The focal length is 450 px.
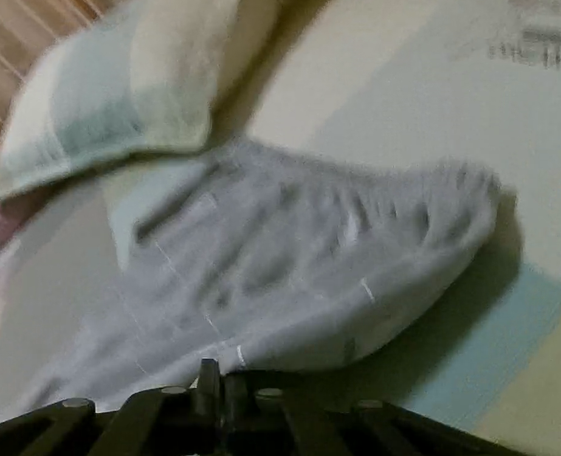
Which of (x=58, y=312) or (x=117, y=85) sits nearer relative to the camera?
(x=58, y=312)

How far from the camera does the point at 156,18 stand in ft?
1.600

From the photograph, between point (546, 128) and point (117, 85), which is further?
point (117, 85)

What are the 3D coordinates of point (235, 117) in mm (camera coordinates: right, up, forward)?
(-46, 119, 474)

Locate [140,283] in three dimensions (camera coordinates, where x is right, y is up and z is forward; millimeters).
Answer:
(-96, -38, 301)

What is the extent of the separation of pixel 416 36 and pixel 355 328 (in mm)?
298

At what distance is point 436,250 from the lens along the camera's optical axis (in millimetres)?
144

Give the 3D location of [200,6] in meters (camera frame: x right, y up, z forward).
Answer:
(-0.086, 0.263, 0.485)

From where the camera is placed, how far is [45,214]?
773 mm

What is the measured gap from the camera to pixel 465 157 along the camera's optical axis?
0.725 ft

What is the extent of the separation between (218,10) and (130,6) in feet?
0.493

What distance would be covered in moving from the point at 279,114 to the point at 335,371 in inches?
11.52

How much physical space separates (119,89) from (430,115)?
381 mm

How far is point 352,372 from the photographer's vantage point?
159 millimetres

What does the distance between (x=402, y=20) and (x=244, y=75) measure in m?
0.229

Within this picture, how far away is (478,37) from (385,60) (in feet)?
0.285

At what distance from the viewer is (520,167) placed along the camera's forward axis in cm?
19.3

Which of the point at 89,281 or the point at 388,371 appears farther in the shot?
the point at 89,281

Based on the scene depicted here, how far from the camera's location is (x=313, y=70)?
432 millimetres

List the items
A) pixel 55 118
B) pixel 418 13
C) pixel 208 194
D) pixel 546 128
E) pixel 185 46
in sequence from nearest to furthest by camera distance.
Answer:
pixel 546 128, pixel 208 194, pixel 418 13, pixel 185 46, pixel 55 118

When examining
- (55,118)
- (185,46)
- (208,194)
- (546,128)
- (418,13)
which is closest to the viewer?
(546,128)

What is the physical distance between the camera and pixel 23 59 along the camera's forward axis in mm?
2016

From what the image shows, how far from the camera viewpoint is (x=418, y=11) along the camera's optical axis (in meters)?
0.382
